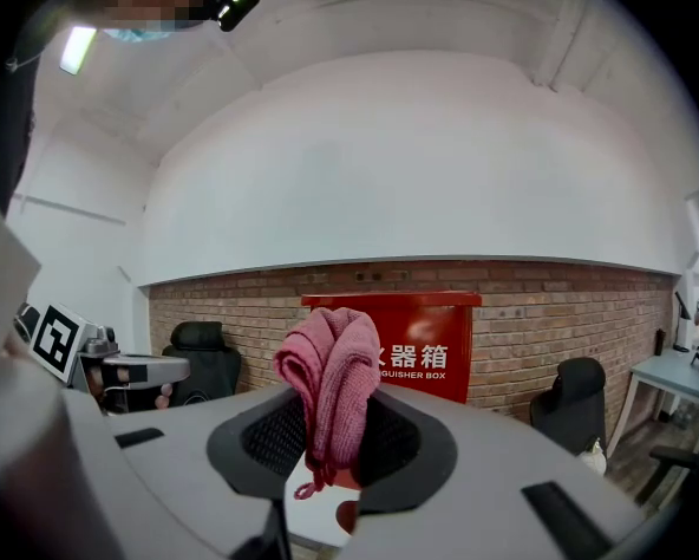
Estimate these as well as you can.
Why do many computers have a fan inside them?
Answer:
A fan blows away heat so the computer's parts don't get too hot.
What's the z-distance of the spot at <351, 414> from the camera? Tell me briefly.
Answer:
75 mm, roughly.
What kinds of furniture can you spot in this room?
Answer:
Black office chairs and a desk
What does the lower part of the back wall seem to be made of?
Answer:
Brick
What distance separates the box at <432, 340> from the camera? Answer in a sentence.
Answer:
It's 311 mm away.
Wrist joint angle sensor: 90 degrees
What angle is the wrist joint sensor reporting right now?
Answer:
90 degrees
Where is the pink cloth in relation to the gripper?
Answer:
The pink cloth is held between the gripper's two black fingers.
